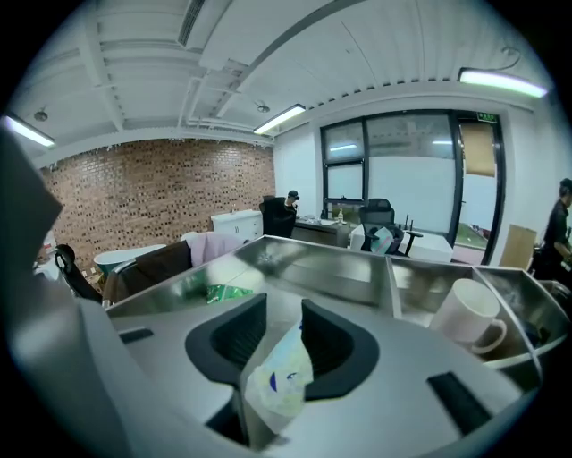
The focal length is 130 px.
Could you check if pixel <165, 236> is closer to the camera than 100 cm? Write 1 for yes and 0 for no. 0
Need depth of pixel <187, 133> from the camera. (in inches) 77.4 in
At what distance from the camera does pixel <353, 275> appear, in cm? 28.7 cm
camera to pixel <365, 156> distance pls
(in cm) 216.8 cm
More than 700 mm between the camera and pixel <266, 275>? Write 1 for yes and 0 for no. 0
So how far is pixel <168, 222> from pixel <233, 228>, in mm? 1366 mm
